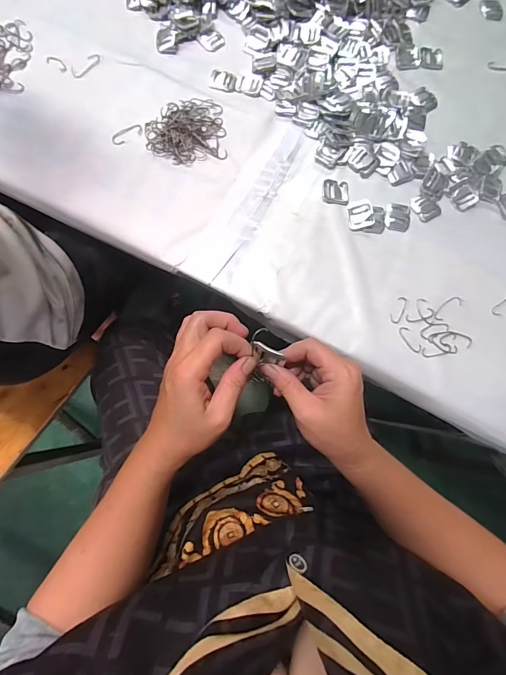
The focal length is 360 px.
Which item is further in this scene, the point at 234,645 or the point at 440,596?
the point at 440,596

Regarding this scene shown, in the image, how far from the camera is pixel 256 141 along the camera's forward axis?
46.1cm

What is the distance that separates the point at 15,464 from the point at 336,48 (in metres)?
0.766

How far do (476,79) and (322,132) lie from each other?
0.799ft

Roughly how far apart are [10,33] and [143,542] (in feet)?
2.233

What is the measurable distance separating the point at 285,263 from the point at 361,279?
95mm

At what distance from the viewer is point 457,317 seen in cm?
42.7

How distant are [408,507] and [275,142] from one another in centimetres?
44.0

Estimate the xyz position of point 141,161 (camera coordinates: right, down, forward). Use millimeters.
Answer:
(-146, -231, 450)

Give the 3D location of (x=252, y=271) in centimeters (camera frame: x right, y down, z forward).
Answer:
(-0.1, -8.2, 43.0)

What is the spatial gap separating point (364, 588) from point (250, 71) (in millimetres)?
584

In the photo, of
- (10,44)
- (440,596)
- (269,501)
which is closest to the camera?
(440,596)

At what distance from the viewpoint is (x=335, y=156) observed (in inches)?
17.97

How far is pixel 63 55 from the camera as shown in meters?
0.477

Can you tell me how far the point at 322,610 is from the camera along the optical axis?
0.682ft

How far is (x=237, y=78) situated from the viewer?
0.473m

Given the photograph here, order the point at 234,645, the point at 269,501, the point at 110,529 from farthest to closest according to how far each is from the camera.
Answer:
the point at 269,501 > the point at 110,529 > the point at 234,645

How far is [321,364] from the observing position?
295mm

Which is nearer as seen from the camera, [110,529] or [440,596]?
[440,596]

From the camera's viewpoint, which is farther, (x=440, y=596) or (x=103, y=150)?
(x=103, y=150)

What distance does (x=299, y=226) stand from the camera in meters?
0.436

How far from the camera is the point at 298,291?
1.402 ft

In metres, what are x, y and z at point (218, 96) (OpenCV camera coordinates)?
(-0.048, -0.329, 0.467)
